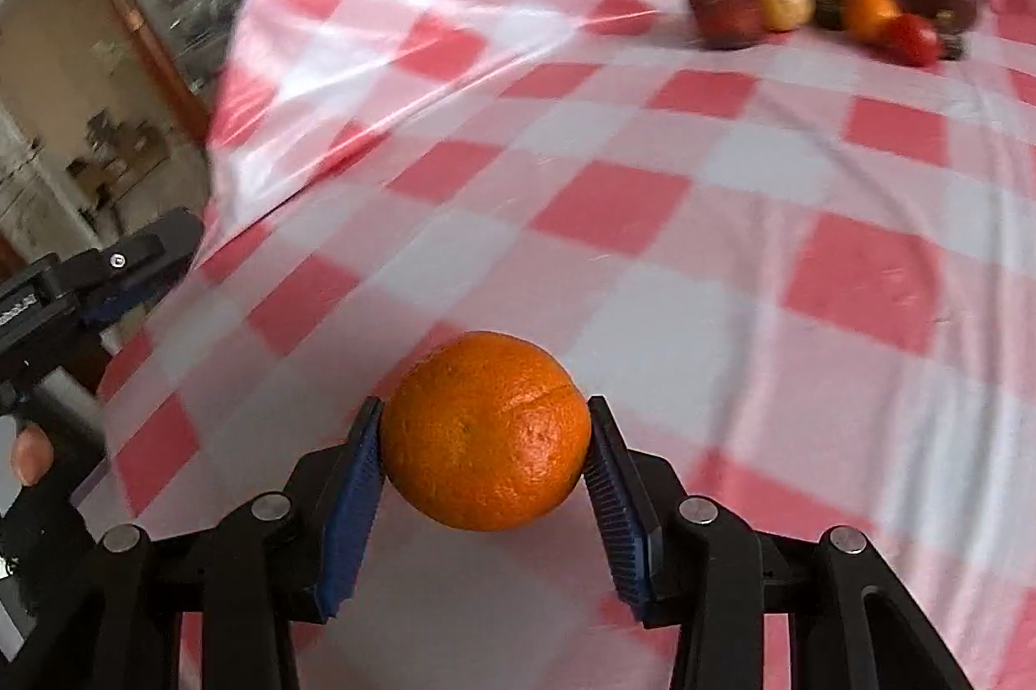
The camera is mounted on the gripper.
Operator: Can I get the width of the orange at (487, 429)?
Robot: roughly 1.7 in
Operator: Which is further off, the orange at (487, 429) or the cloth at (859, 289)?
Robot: the cloth
